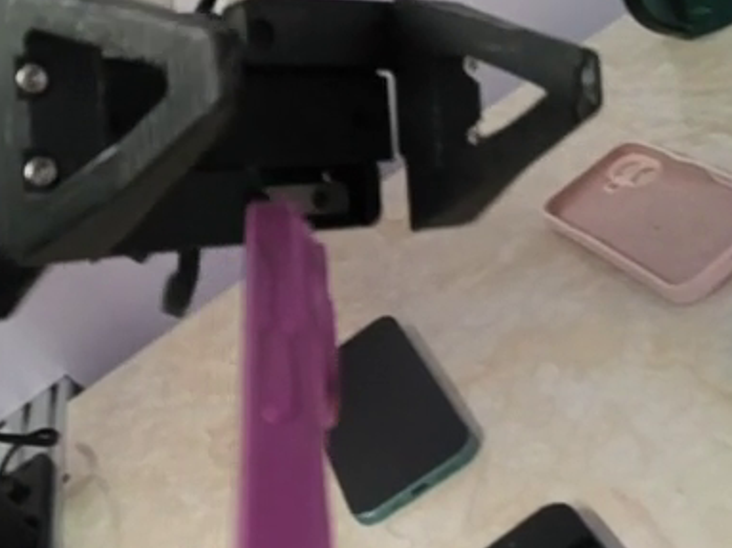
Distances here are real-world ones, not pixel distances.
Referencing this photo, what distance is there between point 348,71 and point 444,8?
3.4 centimetres

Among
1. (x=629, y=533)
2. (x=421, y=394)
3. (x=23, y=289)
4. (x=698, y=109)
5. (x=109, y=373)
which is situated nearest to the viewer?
(x=23, y=289)

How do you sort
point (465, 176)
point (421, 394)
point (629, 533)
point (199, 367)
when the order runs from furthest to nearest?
point (199, 367) > point (421, 394) > point (629, 533) > point (465, 176)

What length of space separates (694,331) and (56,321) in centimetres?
54.3

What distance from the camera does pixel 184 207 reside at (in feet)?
0.80

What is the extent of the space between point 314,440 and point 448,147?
0.627ft

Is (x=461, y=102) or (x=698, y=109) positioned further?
(x=698, y=109)

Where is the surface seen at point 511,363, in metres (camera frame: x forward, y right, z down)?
(0.501, 0.075, 0.046)

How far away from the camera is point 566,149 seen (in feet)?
2.10

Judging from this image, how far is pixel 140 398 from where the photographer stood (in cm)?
69.8

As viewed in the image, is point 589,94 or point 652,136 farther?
point 652,136

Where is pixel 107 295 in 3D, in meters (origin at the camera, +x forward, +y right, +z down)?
(0.798, -0.216, 0.017)

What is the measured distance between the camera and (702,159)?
550 mm

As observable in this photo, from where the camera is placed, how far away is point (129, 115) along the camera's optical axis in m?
0.25

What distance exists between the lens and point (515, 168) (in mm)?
248

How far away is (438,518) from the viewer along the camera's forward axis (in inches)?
17.34

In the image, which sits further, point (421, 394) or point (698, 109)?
point (698, 109)

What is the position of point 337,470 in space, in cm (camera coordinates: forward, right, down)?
(49.4, -1.4, 10.1)

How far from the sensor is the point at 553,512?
0.39 m

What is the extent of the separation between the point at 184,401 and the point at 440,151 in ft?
1.41

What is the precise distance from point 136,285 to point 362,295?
0.25 meters

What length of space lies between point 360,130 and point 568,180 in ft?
1.15

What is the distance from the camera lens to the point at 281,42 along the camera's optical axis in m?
0.26
